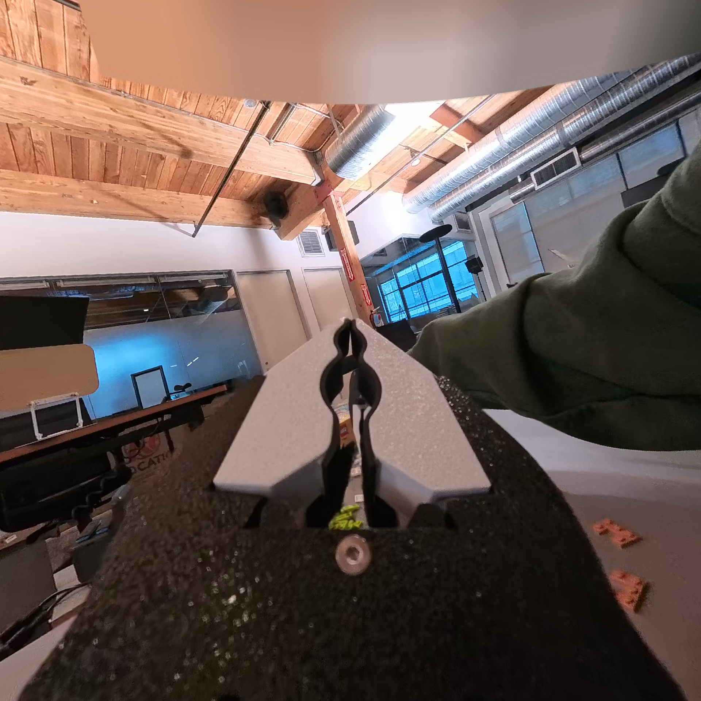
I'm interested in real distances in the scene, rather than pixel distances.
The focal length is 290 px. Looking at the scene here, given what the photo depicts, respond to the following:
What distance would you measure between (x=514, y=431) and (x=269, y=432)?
464mm

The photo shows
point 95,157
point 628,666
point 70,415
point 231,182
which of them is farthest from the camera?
point 231,182

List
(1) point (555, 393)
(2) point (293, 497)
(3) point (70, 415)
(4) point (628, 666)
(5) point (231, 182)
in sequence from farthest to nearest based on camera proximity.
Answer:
(5) point (231, 182)
(3) point (70, 415)
(1) point (555, 393)
(2) point (293, 497)
(4) point (628, 666)

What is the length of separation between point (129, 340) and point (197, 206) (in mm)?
1962

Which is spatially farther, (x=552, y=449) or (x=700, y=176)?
(x=552, y=449)

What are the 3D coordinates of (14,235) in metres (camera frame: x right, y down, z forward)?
(-3.240, -1.107, 2.835)

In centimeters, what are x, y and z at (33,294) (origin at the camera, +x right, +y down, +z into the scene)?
(-317.3, -55.7, 294.3)

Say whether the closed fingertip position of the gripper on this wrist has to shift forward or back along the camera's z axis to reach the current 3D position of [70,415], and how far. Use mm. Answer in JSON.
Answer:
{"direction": "forward", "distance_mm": 1871}

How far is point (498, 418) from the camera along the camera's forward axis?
0.507 m

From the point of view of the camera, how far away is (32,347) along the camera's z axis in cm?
119.3

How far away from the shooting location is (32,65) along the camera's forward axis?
2.102 m

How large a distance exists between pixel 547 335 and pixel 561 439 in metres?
0.216

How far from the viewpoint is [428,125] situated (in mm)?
3534

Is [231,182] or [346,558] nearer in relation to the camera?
[346,558]

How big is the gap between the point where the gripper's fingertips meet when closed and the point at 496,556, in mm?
117

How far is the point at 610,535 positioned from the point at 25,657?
0.529m

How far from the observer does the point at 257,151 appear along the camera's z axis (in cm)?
327.4

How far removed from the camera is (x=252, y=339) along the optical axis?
4.219 metres

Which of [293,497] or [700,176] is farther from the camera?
[700,176]

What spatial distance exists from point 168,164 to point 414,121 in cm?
271.1

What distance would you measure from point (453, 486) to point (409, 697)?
0.034 metres

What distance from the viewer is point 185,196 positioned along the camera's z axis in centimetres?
385.8

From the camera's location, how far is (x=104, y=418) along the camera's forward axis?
3066mm

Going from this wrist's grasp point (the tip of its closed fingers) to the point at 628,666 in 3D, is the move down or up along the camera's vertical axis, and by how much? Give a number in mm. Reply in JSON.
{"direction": "down", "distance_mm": 60}

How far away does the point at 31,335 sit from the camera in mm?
1173

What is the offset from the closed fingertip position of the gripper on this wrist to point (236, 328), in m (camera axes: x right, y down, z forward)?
(-1.618, -0.297, 4.005)

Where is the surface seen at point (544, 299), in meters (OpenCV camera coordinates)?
(0.161, -0.043, 0.244)
